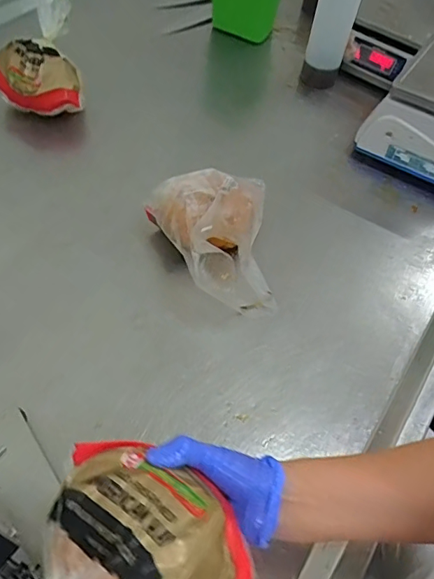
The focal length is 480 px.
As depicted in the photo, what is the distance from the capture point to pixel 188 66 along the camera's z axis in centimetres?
123.7

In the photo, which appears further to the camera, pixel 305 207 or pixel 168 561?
pixel 305 207

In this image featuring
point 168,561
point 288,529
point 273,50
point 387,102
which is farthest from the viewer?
point 273,50

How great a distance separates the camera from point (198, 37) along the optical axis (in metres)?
1.218

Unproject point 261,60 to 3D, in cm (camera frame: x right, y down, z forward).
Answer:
(10.1, -52.7, 109.9)

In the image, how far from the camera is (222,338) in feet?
2.144

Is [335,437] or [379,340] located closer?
[335,437]

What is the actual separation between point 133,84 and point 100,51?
0.393ft

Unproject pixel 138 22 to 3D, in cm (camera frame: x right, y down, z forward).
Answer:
(-20.4, -69.1, 123.6)

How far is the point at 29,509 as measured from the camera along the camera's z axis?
0.488 m

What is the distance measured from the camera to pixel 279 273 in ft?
2.354

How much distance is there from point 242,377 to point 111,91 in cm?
97.8

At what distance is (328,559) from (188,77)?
1133 mm

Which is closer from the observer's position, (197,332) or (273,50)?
(197,332)

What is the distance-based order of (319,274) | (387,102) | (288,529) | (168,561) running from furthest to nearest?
(387,102)
(319,274)
(288,529)
(168,561)

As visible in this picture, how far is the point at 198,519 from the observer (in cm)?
33.2

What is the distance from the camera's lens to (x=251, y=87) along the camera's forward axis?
3.676 feet

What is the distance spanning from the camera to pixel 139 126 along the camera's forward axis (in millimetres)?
1296

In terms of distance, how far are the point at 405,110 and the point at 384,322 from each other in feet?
1.261

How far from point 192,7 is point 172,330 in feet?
3.128

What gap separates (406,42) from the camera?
1.030 m

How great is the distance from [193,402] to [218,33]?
1007 millimetres

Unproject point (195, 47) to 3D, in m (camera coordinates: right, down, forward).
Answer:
(-0.056, -0.620, 1.227)
